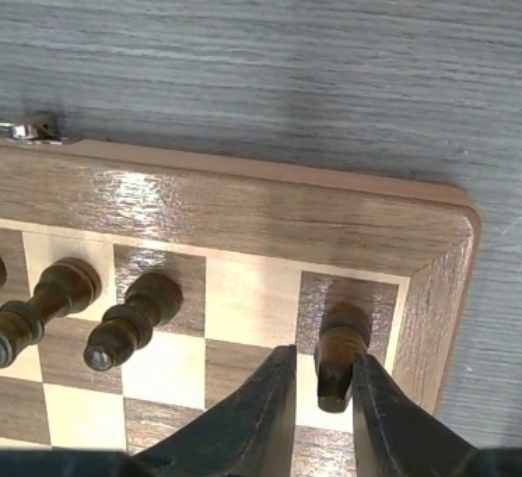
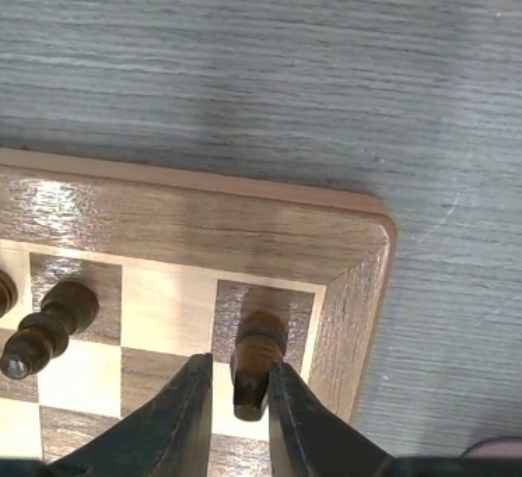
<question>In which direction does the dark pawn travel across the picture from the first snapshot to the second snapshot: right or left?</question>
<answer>left</answer>
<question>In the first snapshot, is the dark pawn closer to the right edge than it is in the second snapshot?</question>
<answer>yes</answer>
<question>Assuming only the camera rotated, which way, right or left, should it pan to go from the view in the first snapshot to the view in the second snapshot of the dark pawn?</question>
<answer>right</answer>
